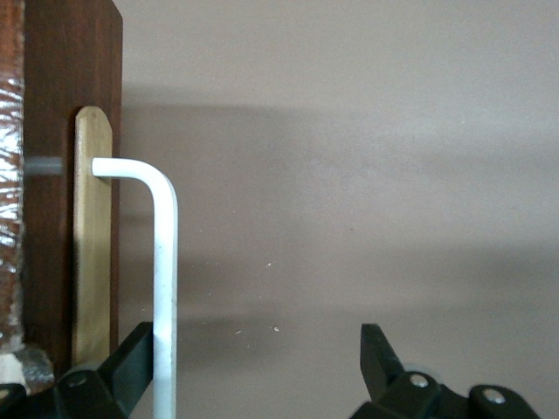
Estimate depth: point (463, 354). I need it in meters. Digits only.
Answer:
0.295
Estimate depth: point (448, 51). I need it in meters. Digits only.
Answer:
0.295
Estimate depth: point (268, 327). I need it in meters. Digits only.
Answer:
0.285
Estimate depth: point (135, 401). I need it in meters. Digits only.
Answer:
0.126
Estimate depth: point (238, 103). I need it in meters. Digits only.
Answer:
0.284
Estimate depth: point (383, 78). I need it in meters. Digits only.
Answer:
0.292
